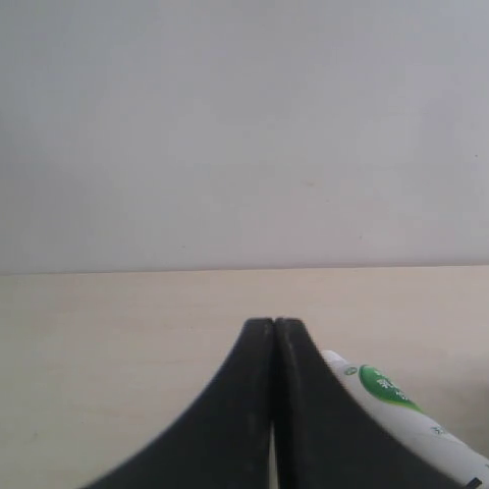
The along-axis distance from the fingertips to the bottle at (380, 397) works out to 197 mm.
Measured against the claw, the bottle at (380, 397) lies right.
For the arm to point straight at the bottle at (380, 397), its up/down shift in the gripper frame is 176 mm down.
